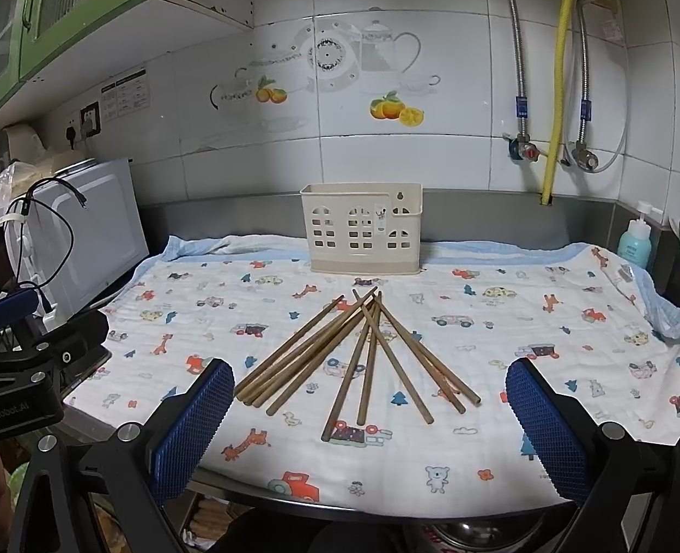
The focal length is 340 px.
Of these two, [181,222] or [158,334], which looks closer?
[158,334]

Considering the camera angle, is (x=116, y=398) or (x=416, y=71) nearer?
(x=116, y=398)

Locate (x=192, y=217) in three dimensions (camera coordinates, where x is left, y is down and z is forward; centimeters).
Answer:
(33.9, -13.1, 70.8)

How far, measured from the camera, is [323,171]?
2.114 feet

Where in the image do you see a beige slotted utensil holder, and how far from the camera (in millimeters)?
(363, 228), 532 millimeters

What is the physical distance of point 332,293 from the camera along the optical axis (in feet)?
1.72

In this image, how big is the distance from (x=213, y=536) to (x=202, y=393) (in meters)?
0.98

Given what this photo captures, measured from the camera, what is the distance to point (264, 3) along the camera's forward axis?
1.605ft

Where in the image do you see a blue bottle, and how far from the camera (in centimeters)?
(635,238), 41.6 centimeters

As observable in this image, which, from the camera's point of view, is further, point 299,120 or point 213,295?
point 299,120

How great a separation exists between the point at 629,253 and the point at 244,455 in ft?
2.13

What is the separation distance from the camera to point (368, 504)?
223mm

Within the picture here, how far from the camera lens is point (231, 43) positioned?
0.54 meters

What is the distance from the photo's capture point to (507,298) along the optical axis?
0.46 meters

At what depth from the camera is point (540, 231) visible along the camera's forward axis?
0.60 metres

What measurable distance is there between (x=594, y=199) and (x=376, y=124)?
49.0 centimetres

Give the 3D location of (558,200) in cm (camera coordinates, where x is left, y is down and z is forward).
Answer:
(-44.0, -15.3, 56.1)

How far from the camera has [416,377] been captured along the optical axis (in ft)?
1.15

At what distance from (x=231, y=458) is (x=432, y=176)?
57.4 centimetres
